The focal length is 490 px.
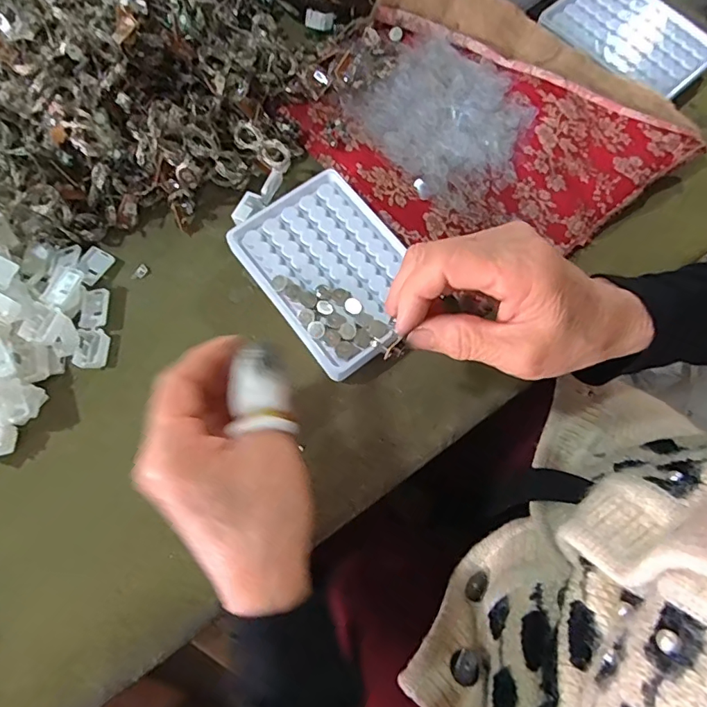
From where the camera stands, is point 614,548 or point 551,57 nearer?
point 614,548

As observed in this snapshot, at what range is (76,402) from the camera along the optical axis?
0.341m

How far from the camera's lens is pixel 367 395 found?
0.339m

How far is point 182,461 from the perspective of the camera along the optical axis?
212 millimetres

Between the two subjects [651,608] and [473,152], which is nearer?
[651,608]

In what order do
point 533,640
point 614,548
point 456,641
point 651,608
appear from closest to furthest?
1. point 651,608
2. point 614,548
3. point 533,640
4. point 456,641

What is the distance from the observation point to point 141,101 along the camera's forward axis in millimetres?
346

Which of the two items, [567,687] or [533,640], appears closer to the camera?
[567,687]

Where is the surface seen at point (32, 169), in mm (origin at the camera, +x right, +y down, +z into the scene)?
(-219, -126, 342)

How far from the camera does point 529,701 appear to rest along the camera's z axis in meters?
0.286

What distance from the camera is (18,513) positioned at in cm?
31.7

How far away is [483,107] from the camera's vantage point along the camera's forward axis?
0.395 m

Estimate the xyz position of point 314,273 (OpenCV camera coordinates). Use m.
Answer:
(-0.027, -0.056, 0.341)

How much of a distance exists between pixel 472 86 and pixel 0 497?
45.7 centimetres

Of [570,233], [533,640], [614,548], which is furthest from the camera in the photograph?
[570,233]

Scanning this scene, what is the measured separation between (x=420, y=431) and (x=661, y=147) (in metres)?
0.290

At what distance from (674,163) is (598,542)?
30.4 centimetres

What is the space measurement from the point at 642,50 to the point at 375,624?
50.9cm

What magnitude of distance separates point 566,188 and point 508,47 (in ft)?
0.452

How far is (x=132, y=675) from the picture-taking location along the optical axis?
289mm

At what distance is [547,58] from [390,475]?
1.189ft

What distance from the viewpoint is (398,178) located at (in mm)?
381

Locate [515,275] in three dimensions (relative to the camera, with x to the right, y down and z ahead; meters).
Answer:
(0.071, -0.034, 0.212)
